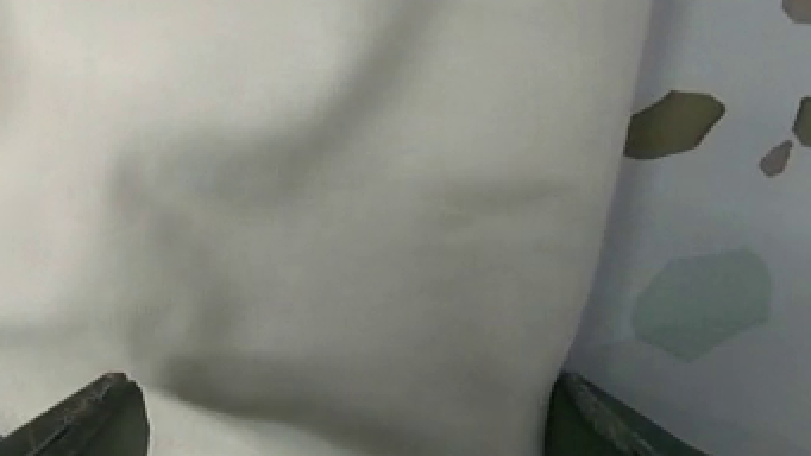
Give me the depth of the thin fabric at <36, 43>. [centimetres]
14.4
Side of the thin fabric at <36, 43> with respect to the end effector: left or right?
left
